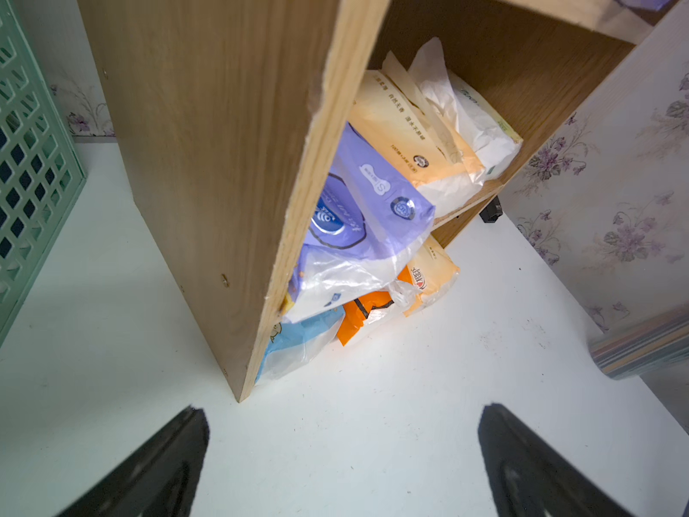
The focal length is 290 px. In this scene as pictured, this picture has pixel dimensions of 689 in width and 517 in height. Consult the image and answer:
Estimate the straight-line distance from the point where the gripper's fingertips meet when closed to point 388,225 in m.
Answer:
0.090

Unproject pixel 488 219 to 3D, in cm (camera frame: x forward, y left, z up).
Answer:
(59.8, -30.0, 7.6)

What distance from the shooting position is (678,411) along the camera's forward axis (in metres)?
0.525

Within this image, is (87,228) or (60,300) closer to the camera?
(60,300)

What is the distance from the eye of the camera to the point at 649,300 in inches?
21.23

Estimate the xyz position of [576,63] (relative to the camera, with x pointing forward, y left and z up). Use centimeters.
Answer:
(24.9, -20.3, 15.9)

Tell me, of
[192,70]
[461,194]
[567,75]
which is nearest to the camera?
[192,70]

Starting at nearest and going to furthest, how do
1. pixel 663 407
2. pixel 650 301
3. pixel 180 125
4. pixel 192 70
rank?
pixel 192 70
pixel 180 125
pixel 663 407
pixel 650 301

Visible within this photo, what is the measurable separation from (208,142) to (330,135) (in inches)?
2.62

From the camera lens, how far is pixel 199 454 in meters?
0.092

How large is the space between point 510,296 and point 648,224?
29.2 cm

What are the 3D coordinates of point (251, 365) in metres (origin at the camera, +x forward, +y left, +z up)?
(0.199, 0.063, -0.068)

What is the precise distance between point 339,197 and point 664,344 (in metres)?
0.546

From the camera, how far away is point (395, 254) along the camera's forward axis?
14.7cm

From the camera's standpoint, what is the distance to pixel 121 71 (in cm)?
17.7

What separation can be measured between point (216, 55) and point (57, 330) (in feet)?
1.014

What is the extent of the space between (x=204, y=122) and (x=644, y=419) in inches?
27.21

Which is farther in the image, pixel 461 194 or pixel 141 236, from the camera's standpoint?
pixel 141 236

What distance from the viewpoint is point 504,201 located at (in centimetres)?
73.5

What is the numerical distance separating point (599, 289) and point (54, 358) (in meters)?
0.859

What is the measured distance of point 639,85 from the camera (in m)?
0.500

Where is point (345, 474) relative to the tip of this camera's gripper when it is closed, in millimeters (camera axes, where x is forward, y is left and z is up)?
(185, 0, -145)

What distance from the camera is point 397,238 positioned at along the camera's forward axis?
150 millimetres

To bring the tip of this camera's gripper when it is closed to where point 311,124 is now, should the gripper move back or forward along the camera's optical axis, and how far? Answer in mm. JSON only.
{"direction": "back", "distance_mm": 31}

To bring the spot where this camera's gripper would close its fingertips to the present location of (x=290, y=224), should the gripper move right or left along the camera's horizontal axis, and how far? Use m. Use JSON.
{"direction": "left", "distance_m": 0.018}

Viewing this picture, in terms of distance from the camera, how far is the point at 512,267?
55.0 cm
